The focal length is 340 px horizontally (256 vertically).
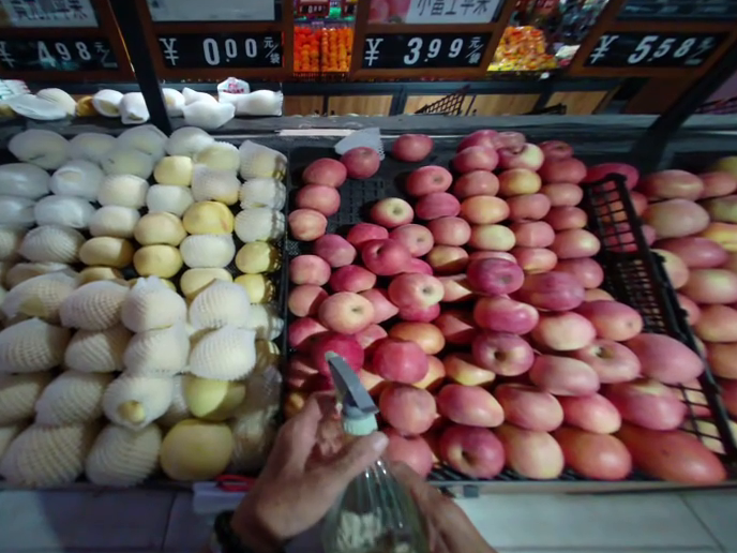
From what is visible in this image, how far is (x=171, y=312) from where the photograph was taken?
1.451 ft

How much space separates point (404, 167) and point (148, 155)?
1.678 feet

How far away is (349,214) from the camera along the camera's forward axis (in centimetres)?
65.7

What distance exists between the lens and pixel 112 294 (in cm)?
41.7

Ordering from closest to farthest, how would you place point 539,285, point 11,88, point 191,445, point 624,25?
point 191,445 < point 539,285 < point 624,25 < point 11,88

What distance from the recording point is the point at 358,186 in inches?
26.35

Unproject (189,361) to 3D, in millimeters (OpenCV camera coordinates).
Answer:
(-245, 157, 445)

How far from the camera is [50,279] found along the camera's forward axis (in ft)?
1.319

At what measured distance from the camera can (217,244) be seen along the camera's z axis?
523mm

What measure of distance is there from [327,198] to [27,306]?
50.0cm

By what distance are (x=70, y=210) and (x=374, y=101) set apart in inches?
113.13

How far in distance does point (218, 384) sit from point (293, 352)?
0.132 m

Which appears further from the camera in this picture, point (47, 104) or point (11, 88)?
point (11, 88)

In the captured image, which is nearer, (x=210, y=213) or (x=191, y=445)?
(x=191, y=445)

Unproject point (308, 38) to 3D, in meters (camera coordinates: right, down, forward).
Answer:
(-0.448, -2.482, 2.383)

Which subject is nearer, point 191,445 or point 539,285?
point 191,445

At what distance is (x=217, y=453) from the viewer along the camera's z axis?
1.366 ft

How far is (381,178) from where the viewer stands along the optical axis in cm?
68.7

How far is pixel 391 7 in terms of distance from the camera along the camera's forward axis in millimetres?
568

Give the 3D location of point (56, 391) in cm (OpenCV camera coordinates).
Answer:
(-39.3, 19.9, 37.6)

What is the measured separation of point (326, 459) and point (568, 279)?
46.6 centimetres

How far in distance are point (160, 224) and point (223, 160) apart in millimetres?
192

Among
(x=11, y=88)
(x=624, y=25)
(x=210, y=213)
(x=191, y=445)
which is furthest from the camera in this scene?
(x=11, y=88)
